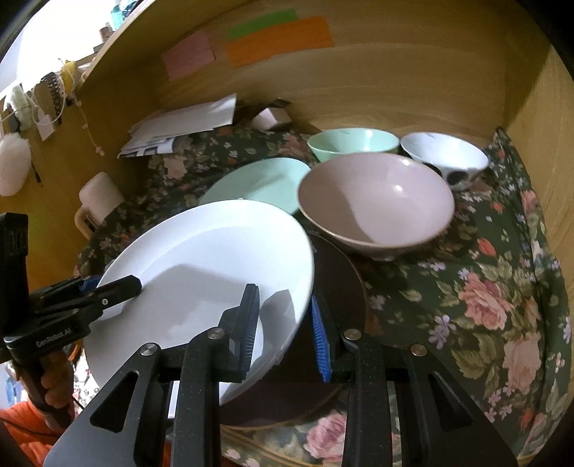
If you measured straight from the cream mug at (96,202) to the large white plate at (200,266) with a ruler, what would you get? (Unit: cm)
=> 33.7
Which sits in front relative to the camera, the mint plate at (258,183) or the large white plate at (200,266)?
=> large white plate
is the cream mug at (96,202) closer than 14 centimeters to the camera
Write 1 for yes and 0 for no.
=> 0
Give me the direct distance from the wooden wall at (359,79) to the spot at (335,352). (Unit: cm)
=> 40.0
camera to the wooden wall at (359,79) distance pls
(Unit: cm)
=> 29.1
